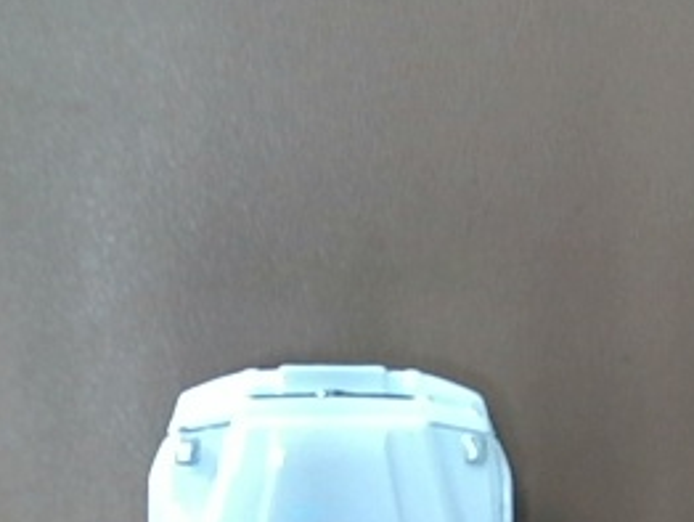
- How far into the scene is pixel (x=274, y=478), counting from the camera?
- It's 0.133 m away.
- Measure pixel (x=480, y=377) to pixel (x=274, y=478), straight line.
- Around 0.046 m, point to point.
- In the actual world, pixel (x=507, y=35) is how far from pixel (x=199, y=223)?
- That's roughly 0.058 m.
